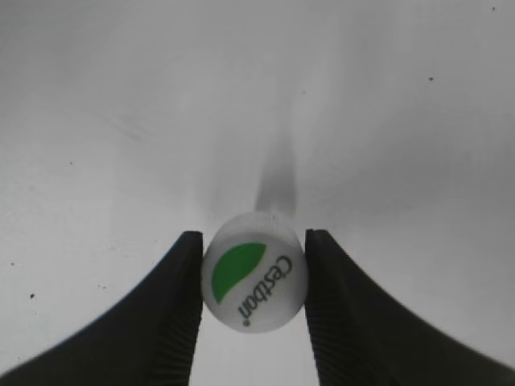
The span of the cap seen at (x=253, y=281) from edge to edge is 3.0 centimetres.
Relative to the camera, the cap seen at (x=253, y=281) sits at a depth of 10.8 centimetres.
